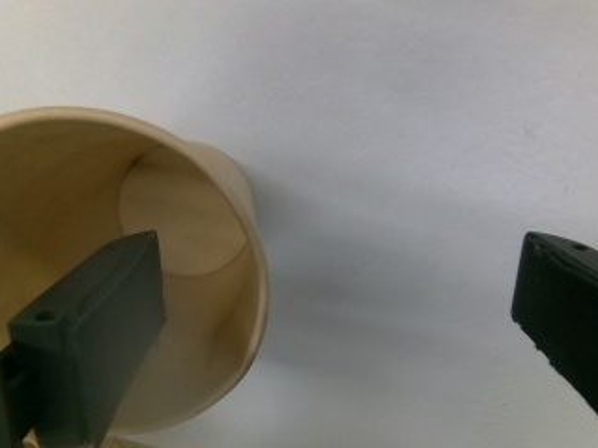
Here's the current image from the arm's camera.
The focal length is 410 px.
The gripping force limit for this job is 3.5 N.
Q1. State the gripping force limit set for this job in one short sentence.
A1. The gripping force limit is 3.5 N.

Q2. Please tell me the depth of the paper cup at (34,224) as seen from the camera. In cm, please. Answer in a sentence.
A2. Along the camera's viewing axis, the paper cup at (34,224) is 11.3 centimeters out.

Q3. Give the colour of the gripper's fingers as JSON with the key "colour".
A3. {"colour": "black"}

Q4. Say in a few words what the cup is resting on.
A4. a white surface

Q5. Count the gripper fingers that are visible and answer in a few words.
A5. two gripper fingers

